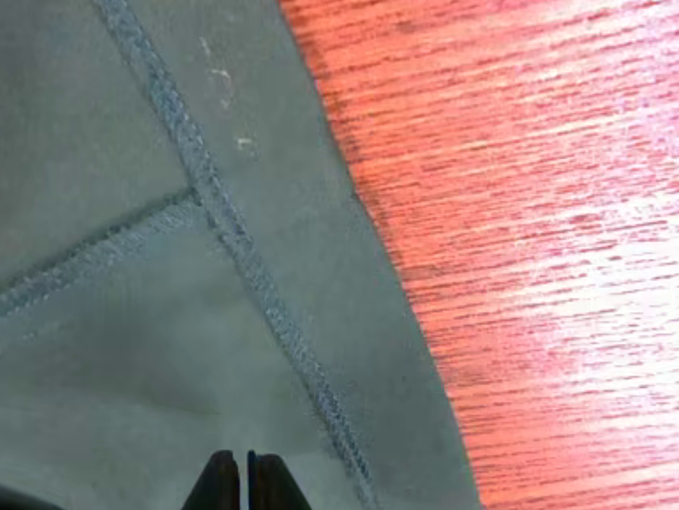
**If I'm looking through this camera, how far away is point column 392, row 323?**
4.2 inches

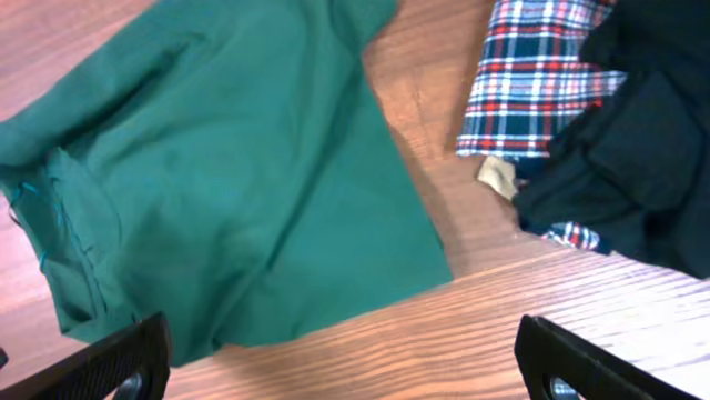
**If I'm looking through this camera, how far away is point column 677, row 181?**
10.7 inches

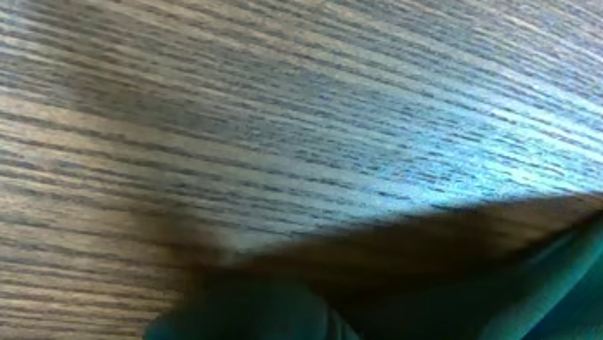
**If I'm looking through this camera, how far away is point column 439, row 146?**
4.3 inches

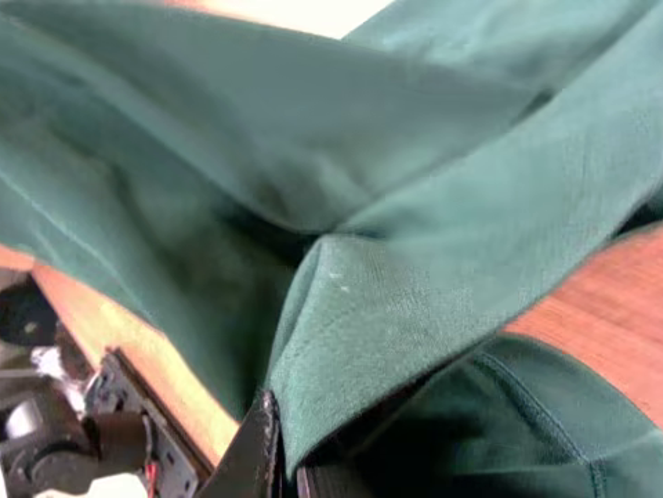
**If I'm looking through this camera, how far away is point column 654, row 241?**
9.9 inches

